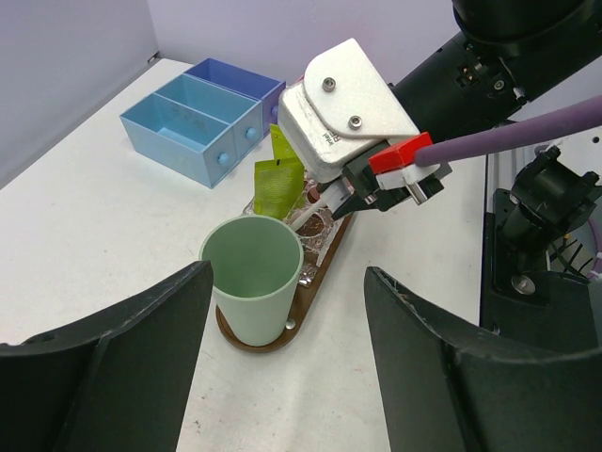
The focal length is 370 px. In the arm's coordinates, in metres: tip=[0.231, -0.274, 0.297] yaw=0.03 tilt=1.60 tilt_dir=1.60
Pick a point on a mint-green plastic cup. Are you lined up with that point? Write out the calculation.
Mint-green plastic cup: pixel (254, 251)
Going straight down, the gripper lands at: (283, 435)
Offset right in the image ≈ -0.036 m
Offset up in the image ≈ 0.139 m
Image right, in the arm's axes = (cos(yaw), sin(yaw)) = (cos(0.03), sin(0.03)) = (1.000, 0.030)
Image up, in the arm's axes = (-sin(yaw), cos(yaw)) = (-0.030, 1.000)
Move = offset right · image right + offset up · image up = -0.036 · (1.000, 0.030) + 0.139 · (-0.030, 1.000) = (-0.040, 0.138) m
Target = tip + move = (0.231, -0.274) + (-0.040, 0.138) = (0.191, -0.136) m
Distance to move = √((-0.040)² + 0.138²) = 0.144 m
Lined up (within 0.02 m)? 0.144 ≥ 0.02, so no
